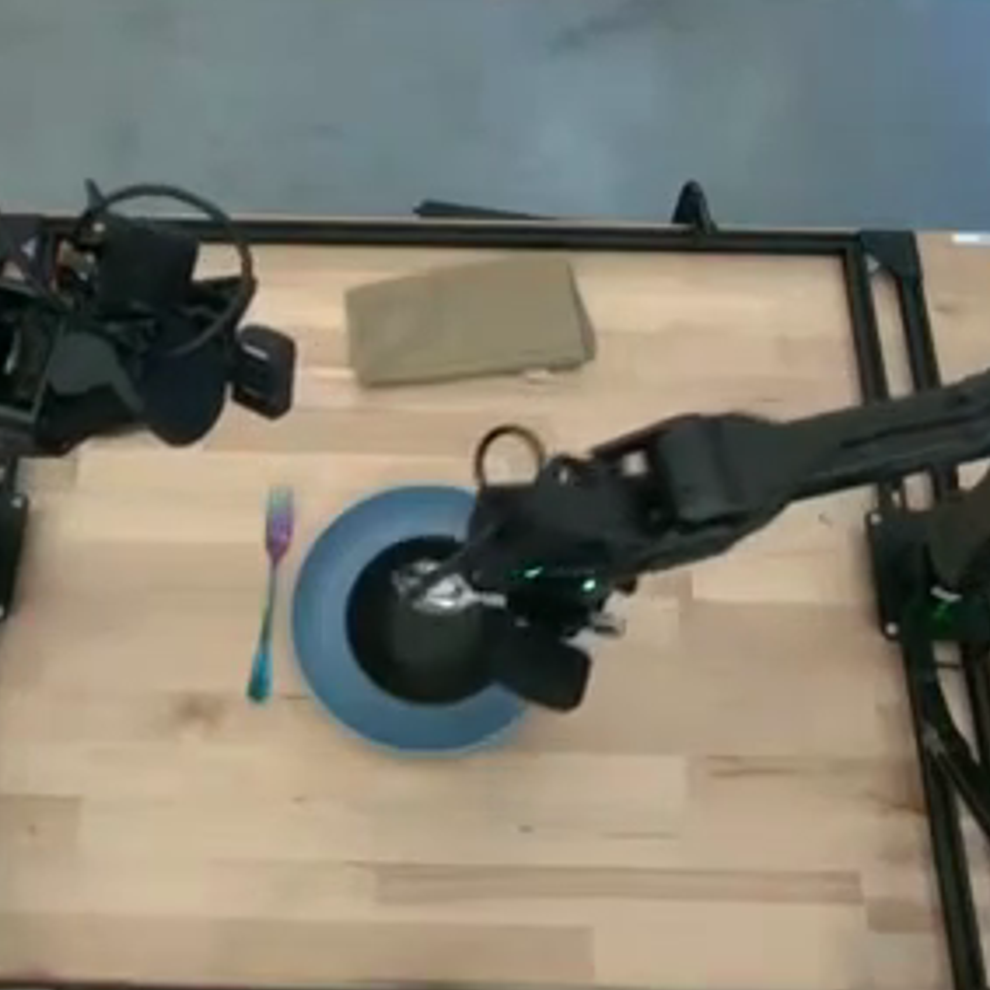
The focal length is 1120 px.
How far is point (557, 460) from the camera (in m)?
0.828
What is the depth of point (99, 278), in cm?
66.7
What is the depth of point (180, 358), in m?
0.590
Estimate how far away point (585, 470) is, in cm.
82.5
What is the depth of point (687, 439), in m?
0.642
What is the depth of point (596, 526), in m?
0.668
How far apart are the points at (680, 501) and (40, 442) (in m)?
0.364
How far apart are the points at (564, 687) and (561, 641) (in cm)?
3.1
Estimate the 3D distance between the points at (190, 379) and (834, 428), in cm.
36.5
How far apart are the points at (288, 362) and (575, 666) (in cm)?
28.3
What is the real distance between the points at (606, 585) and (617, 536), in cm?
8.8
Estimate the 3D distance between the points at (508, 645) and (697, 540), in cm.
17.2
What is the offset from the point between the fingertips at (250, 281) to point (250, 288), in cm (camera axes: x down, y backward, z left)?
0.6, 1.4, -0.2
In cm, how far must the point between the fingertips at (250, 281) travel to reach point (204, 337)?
9.3
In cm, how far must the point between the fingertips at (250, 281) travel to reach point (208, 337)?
9.4
